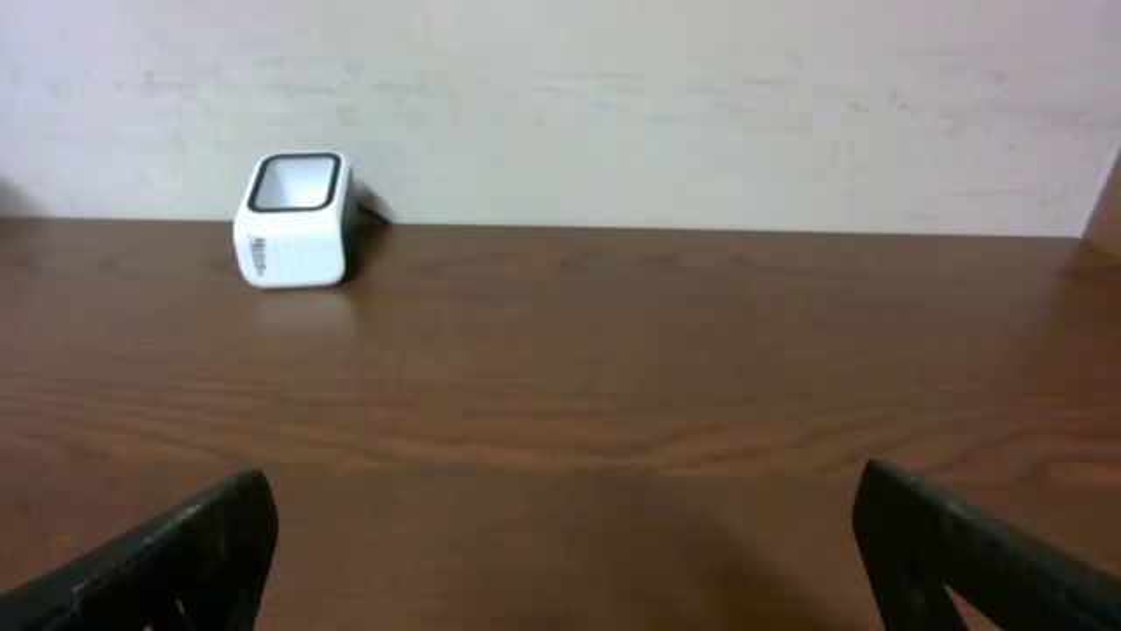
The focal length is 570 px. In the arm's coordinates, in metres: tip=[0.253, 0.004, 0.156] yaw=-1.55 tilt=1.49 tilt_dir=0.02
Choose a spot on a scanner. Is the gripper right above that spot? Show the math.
Scanner: pixel (293, 221)
Where the gripper would land: below the picture
Offset right in the picture ≈ -0.217 m
Offset up in the picture ≈ 0.371 m
Picture right, in the arm's axes = (cos(yaw), sin(yaw)) = (cos(-1.55), sin(-1.55)) = (0.021, -1.000)
Picture up, in the arm's axes = (-sin(yaw), cos(yaw)) = (1.000, 0.021)
Move = offset right × picture right + offset up × picture up = -0.217 × (0.021, -1.000) + 0.371 × (1.000, 0.021) = (0.366, 0.225) m
Goal = tip + move = (0.253, 0.004) + (0.366, 0.225) = (0.619, 0.229) m
Length of the move = √(0.366² + 0.225²) = 0.430 m
Lined up (within 0.02 m)? 0.430 ≥ 0.02, so no
